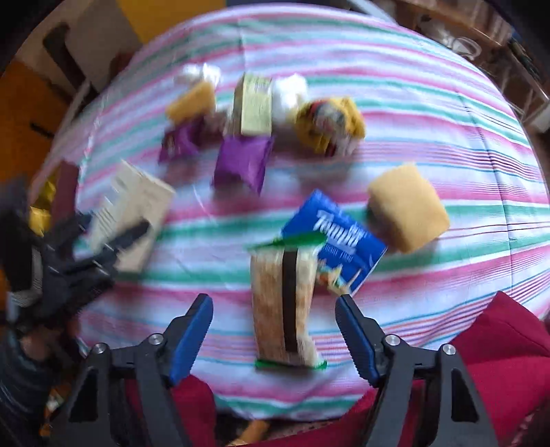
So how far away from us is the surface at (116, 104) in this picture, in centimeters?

around 31.0 centimeters

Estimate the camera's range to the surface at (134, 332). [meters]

around 0.222 meters

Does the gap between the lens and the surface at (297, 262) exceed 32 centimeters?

no

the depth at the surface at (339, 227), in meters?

around 0.161 meters

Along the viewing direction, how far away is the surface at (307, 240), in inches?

around 6.4 inches

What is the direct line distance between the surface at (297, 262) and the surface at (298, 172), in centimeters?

around 10.3 centimeters

